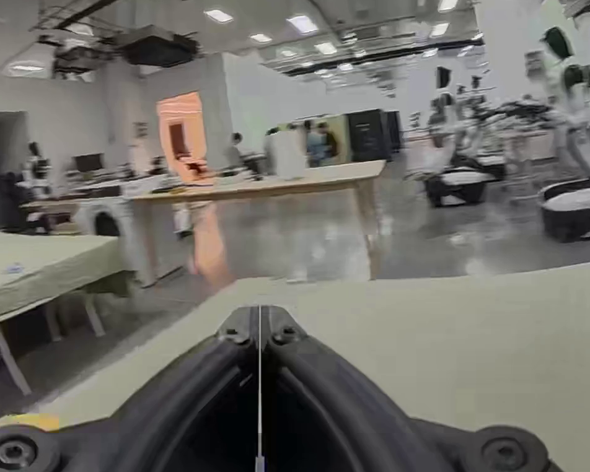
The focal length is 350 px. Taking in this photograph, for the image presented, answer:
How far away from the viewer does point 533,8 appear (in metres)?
4.091

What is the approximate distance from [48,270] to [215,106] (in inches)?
248.31

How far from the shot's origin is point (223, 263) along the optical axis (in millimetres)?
3187

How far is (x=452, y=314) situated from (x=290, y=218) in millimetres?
3911

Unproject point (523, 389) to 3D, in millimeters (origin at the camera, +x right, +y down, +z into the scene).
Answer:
(455, 332, 587)

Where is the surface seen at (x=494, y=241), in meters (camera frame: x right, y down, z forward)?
(1.613, 0.118, 2.606)

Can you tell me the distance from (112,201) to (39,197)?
11.803ft

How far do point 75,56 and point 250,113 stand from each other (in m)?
4.165

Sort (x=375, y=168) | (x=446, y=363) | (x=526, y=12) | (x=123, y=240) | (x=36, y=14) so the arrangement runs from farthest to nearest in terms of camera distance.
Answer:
1. (x=36, y=14)
2. (x=526, y=12)
3. (x=123, y=240)
4. (x=375, y=168)
5. (x=446, y=363)

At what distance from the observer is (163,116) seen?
7.679m

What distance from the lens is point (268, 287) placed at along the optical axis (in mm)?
1345

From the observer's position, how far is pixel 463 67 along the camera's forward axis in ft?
23.283

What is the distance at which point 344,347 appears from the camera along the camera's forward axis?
898 mm

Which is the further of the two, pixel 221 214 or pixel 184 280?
pixel 221 214

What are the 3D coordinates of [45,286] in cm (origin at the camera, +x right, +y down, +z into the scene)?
(-114.1, 29.7, 137.8)

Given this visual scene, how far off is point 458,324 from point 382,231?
2704mm

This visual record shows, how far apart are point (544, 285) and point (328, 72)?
26.828ft

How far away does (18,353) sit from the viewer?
5.221ft

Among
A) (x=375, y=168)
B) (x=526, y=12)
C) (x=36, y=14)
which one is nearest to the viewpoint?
(x=375, y=168)

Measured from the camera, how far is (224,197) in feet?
7.207

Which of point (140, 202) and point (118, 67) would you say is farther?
point (118, 67)

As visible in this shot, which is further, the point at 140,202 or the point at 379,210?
the point at 379,210

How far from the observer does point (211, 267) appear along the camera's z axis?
10.147 feet
